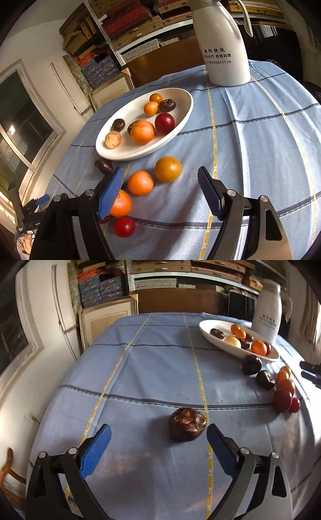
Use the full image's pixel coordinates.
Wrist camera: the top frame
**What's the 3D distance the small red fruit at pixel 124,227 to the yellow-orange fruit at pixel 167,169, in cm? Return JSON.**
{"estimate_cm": 10.0}

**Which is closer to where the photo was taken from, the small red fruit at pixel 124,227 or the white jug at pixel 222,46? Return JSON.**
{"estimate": "small red fruit"}

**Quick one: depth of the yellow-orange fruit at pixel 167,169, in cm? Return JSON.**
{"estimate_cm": 15.6}

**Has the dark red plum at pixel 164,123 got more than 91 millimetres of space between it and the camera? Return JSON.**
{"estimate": true}

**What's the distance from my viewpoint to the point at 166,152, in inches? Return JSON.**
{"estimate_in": 8.5}

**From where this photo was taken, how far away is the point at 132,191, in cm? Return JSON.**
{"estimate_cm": 16.0}

